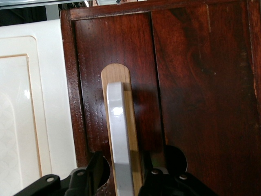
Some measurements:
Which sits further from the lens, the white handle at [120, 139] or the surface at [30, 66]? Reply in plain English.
Of the pair the surface at [30, 66] and the white handle at [120, 139], the one farther out is the surface at [30, 66].
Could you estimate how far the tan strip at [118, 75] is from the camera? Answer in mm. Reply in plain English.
In camera coordinates, the tan strip at [118, 75] has a depth of 162 mm.
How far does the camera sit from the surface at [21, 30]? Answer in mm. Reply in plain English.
From the viewpoint of this photo, the surface at [21, 30] is 167 mm away.
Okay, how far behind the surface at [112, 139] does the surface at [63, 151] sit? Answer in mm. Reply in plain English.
The additional distance from the camera to the surface at [63, 151], beyond the surface at [112, 139], is 35 mm.
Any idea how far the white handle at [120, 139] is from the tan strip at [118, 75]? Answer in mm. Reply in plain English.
Taking depth into account, the white handle at [120, 139] and the tan strip at [118, 75] are 64 mm apart.
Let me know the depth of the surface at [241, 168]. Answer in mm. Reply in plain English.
The camera sees the surface at [241, 168] at a depth of 164 mm.
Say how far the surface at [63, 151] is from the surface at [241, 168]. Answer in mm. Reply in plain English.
The distance of the surface at [63, 151] from the surface at [241, 168] is about 189 mm.
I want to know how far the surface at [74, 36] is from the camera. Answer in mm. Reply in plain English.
Measured from the camera, the surface at [74, 36] is 165 mm away.
